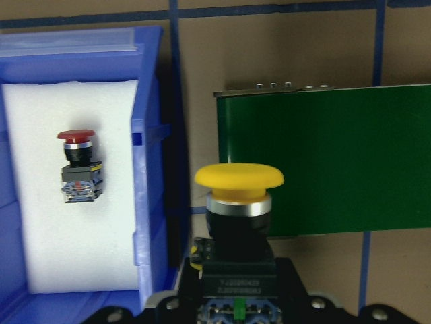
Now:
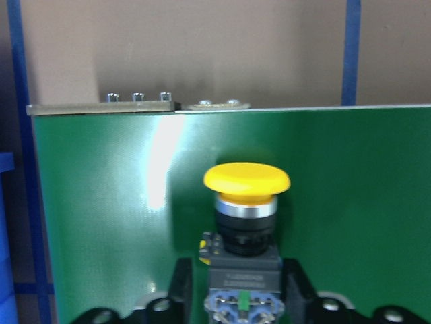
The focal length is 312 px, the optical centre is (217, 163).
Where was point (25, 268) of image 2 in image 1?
[173, 198]
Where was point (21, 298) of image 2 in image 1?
[169, 219]
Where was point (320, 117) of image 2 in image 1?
[371, 94]
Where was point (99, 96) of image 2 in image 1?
[225, 87]
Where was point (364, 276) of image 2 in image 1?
[393, 178]
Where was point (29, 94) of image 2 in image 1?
[181, 87]
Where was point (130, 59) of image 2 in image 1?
[246, 64]
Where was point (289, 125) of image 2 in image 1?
[355, 98]
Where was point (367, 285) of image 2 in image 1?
[394, 183]
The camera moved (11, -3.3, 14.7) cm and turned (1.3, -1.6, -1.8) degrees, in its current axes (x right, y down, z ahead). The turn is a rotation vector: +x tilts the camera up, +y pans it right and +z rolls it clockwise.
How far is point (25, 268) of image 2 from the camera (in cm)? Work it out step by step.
In image 1: (173, 198)
Lens distortion: small
With the camera's turn undone = (173, 198) rotated by (-1.3, 1.6, 1.8) degrees = (181, 204)
Parallax in x = 181 - 25 = 156 px
Pixels from centre = 181 - 217 = -36 px
Depth = (focal length · move right - pixels from centre · move ahead) / parallax = (312 · 11 - (-36) · 14.7) / 156 = (3432 - (-529.2)) / 156 = 3961.2 / 156 = 25.4 cm
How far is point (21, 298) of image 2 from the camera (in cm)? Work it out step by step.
In image 1: (169, 219)
Lens distortion: small
With the camera's turn undone = (169, 219) rotated by (-1.3, 1.6, 1.8) degrees = (176, 225)
Parallax in x = 176 - 21 = 155 px
Pixels from centre = 176 - 217 = -41 px
Depth = (focal length · move right - pixels from centre · move ahead) / parallax = (312 · 11 - (-41) · 14.7) / 155 = (3432 - (-602.7)) / 155 = 4034.7 / 155 = 26.0 cm
